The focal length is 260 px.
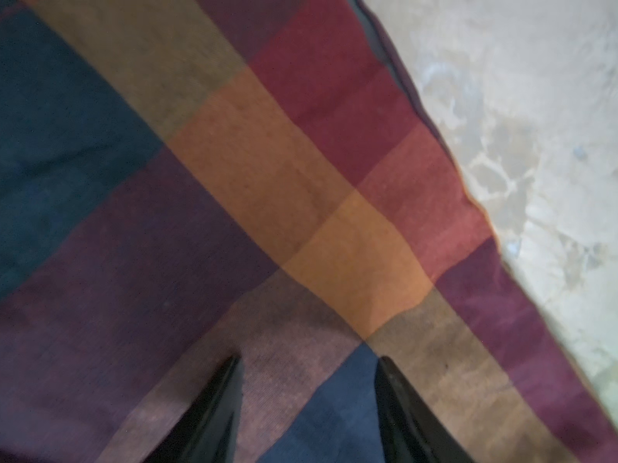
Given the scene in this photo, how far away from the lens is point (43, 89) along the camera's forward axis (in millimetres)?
73

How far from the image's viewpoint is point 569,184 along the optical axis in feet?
0.397

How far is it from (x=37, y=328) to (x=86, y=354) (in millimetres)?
16

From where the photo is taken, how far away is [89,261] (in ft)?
0.270

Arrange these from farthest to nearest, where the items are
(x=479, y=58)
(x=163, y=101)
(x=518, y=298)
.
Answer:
(x=518, y=298)
(x=479, y=58)
(x=163, y=101)

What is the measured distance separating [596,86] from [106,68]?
197mm

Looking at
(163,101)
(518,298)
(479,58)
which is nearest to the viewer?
(163,101)

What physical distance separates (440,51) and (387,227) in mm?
67

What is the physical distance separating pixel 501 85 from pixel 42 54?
160 mm

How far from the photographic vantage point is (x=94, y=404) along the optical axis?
88mm

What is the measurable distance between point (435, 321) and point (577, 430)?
0.367 feet

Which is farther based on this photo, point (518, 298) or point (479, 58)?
point (518, 298)

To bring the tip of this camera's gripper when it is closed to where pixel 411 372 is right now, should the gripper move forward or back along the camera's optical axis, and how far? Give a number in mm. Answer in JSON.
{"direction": "forward", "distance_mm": 20}

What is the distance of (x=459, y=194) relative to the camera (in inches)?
4.27

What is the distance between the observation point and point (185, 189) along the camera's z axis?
8.5cm

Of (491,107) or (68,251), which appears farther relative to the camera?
(491,107)

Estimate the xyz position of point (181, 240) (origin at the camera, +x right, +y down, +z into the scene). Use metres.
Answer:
(-0.043, 0.003, 0.087)

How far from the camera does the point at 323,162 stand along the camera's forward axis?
0.094 meters

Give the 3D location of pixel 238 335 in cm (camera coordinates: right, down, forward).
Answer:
(-2.6, 3.5, 9.5)

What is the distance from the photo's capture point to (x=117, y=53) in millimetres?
76

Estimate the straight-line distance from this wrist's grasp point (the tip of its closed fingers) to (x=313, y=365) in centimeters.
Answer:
0.8

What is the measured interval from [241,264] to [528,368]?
147 mm

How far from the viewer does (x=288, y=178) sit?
0.303 ft

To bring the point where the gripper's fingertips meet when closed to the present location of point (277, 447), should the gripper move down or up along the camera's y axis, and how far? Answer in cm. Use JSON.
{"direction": "down", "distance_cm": 3.2}

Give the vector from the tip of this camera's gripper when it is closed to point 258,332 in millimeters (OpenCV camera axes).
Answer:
(-18, -13, 1)

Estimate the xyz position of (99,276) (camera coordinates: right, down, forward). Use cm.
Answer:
(-6.7, 1.3, 8.3)

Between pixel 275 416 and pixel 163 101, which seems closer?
pixel 163 101
